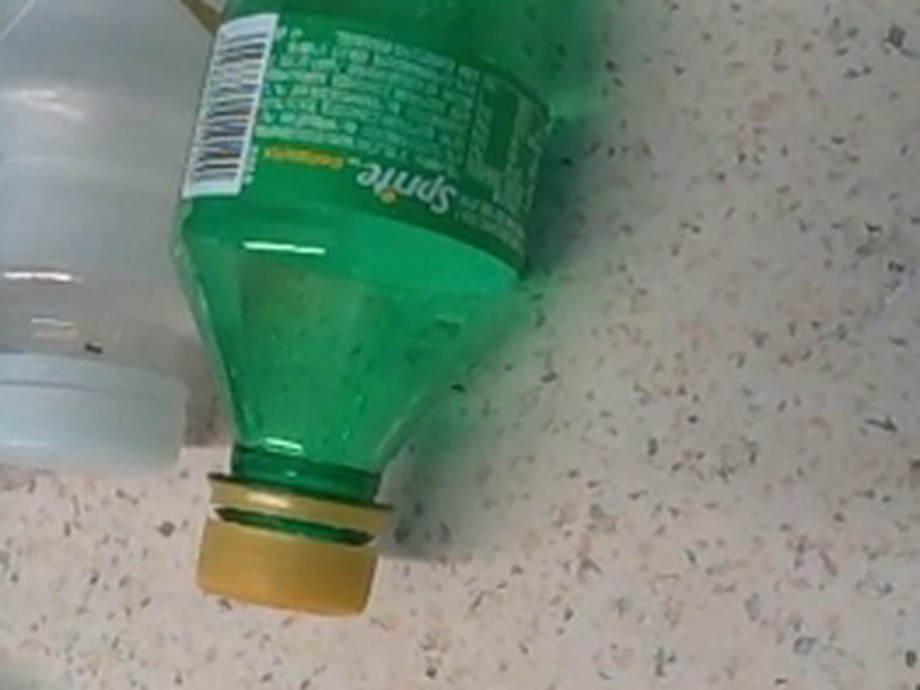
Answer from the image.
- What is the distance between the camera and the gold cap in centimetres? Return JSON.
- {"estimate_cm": 22.4}
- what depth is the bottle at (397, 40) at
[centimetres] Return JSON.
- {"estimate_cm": 22.2}
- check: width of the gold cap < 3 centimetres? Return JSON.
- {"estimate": true}
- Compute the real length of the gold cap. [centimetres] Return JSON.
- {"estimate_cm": 2.9}
